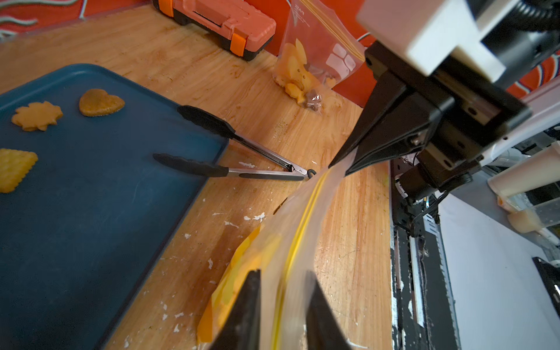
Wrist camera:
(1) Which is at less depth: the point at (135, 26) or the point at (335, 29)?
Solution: The point at (335, 29), by the look of it.
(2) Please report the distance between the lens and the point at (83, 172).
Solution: Around 0.244 m.
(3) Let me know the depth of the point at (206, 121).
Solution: I'd say 0.330 m.
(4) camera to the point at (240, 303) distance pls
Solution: About 0.074 m from the camera.
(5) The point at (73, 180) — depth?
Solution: That's 0.235 m.
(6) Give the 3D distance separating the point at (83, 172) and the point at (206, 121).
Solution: Estimated: 0.168 m.
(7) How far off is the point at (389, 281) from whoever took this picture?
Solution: Roughly 0.318 m from the viewpoint.
